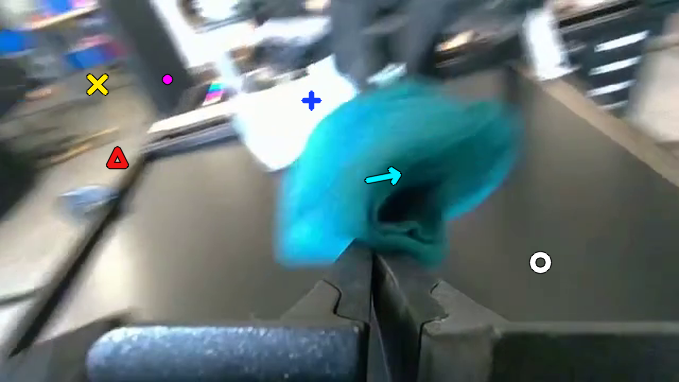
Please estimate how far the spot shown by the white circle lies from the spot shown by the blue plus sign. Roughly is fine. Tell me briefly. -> Close to 38 centimeters.
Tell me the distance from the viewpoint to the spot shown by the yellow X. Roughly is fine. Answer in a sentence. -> I'd estimate 422 centimeters.
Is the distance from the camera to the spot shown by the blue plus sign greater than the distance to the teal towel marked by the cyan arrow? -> Yes
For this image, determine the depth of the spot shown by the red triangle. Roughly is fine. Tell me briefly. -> 307 centimeters or so.
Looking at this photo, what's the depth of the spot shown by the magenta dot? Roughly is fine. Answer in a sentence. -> The spot shown by the magenta dot sits about 327 centimeters away.
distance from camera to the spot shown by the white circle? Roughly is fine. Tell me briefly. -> Somewhere near 31 centimeters.
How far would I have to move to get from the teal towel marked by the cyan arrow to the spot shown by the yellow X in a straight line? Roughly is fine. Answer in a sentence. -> They're about 530 centimeters apart.
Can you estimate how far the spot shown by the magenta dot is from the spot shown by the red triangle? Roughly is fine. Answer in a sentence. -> I'd say 87 centimeters.
